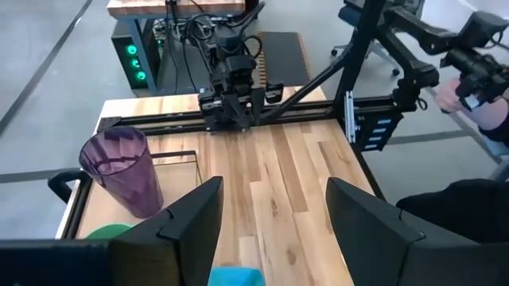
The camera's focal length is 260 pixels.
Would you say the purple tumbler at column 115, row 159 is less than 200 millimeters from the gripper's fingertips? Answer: No
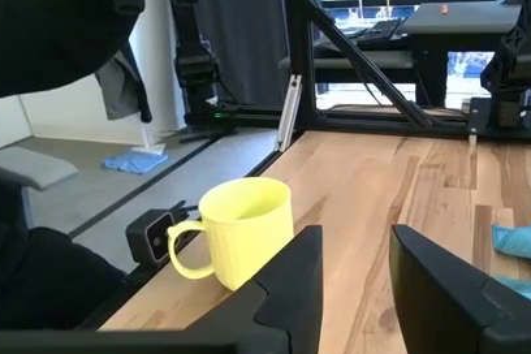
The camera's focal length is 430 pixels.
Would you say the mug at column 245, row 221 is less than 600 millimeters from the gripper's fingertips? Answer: Yes
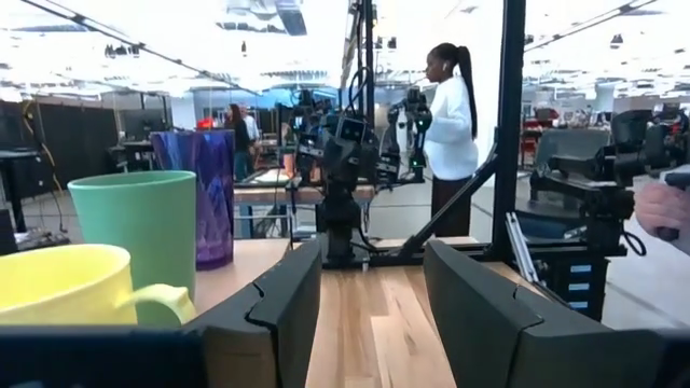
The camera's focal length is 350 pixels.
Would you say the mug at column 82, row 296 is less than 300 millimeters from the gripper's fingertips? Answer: Yes
